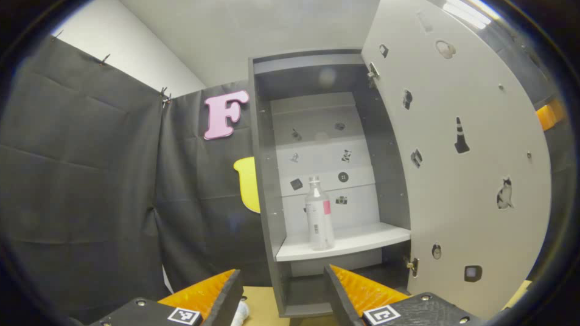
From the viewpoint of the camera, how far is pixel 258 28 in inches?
71.11

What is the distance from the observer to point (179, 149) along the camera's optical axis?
103.0 cm

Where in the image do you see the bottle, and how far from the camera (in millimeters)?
(319,221), 448 millimeters

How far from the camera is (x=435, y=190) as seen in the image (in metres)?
0.300

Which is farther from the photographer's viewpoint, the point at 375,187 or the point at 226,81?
the point at 226,81

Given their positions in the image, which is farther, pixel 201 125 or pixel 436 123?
pixel 201 125

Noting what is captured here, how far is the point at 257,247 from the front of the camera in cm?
84.3

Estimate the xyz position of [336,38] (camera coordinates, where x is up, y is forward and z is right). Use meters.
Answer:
(1.857, 2.013, 0.619)

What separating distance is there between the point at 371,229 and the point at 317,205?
0.824 feet

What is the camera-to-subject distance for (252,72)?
52.1 cm

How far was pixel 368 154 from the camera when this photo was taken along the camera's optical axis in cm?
72.7

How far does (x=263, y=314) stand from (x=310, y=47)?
2964mm

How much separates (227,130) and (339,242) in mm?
877

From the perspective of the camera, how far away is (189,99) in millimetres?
1156

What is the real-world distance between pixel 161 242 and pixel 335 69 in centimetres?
127.1

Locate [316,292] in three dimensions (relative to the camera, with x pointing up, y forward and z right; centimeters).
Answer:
(-45.6, 47.5, 8.6)

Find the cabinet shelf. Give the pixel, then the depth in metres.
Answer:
[348, 246], 0.429 metres

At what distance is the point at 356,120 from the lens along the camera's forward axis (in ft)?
2.530

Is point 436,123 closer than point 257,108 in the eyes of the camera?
Yes
